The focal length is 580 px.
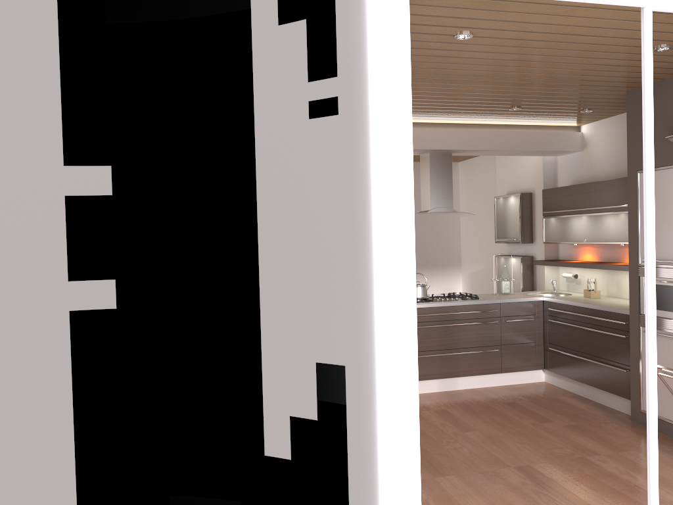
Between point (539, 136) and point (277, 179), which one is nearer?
point (277, 179)

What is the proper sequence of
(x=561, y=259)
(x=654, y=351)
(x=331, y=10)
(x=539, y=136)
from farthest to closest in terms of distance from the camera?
(x=561, y=259), (x=539, y=136), (x=654, y=351), (x=331, y=10)

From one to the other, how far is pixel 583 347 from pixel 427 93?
279 cm

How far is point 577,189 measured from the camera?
583 centimetres

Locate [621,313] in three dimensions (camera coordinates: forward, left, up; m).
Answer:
(4.95, -2.42, -0.52)

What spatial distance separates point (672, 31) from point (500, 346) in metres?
3.44

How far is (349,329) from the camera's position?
2039 millimetres

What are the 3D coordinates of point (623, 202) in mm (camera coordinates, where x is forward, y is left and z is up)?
(5221, -2570, 444)

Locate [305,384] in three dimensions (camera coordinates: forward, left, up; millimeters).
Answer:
(2005, 105, -456)

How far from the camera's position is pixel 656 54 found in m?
3.74

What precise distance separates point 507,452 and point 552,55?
108 inches

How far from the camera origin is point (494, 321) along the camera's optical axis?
5877 millimetres

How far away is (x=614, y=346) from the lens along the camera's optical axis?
5.05 metres

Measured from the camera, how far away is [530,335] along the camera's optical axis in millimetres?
6016

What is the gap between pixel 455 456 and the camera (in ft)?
13.6

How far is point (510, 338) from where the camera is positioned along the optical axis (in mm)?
5959

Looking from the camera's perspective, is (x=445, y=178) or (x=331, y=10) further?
(x=445, y=178)

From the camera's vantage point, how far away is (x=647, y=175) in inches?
93.7

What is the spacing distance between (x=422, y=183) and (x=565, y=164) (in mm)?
1739

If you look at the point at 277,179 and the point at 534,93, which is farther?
the point at 534,93

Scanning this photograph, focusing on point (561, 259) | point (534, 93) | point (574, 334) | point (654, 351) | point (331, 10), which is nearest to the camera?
point (331, 10)

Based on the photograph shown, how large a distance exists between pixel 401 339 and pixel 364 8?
1177 mm

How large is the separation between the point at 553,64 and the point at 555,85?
624 mm
